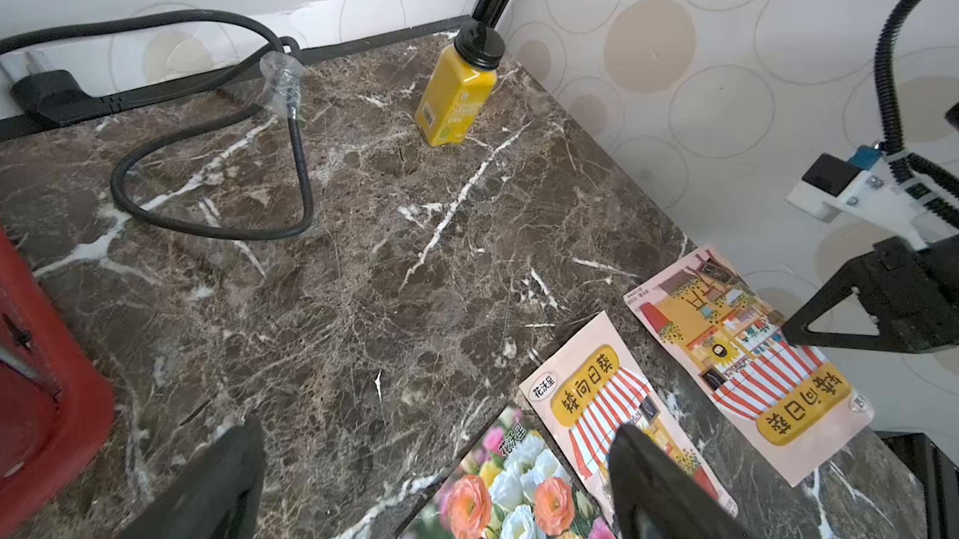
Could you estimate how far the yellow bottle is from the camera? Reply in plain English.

It's about 0.343m away.

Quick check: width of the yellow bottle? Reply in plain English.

Around 0.052m across.

